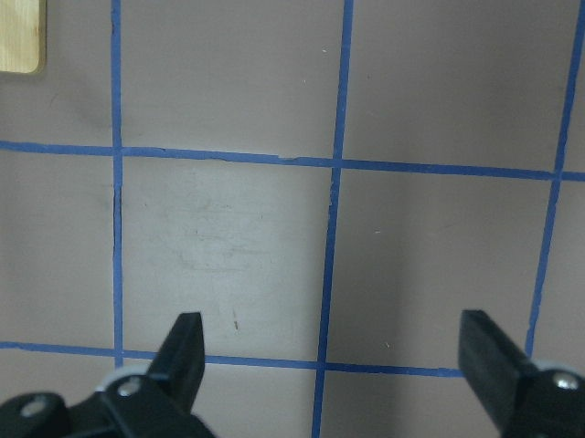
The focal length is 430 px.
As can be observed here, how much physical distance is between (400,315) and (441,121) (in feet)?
0.724

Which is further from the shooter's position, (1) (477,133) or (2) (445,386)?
(2) (445,386)

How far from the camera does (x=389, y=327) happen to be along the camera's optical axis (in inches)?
19.46

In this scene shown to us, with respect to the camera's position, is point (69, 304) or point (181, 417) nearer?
point (181, 417)

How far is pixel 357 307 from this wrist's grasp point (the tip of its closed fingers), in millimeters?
342

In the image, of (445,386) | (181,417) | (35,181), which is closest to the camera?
(181,417)

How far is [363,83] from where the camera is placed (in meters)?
0.449

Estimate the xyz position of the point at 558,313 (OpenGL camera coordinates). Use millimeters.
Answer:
(296, -110, -489)

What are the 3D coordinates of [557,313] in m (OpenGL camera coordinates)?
(0.295, -0.110, -0.489)

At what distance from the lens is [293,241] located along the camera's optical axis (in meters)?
0.479

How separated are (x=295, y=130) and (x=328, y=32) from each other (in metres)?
0.105

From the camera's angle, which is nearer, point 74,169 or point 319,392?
point 74,169

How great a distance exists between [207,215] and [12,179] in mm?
220

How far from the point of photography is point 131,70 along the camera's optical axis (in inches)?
17.71

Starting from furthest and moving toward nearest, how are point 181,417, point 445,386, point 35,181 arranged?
point 445,386, point 35,181, point 181,417

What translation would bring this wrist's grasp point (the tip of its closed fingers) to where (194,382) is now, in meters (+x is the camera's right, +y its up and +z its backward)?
(-0.044, -0.013, 0.027)

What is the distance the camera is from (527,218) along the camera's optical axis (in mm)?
471

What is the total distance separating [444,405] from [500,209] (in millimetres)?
243

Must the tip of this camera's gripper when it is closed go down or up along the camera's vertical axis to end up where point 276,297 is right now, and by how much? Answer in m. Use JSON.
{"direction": "down", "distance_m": 0.054}

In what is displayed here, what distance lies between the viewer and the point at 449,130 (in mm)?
456

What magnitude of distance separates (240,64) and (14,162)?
0.893ft

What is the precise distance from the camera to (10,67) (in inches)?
17.44

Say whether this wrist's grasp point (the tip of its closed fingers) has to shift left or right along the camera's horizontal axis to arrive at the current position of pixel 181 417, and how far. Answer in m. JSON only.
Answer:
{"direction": "left", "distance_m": 0.034}

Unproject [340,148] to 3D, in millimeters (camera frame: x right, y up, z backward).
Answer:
(44, 75, -460)

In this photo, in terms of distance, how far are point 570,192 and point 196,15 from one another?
0.442m

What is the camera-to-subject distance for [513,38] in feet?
1.443

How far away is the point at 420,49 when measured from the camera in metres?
0.443
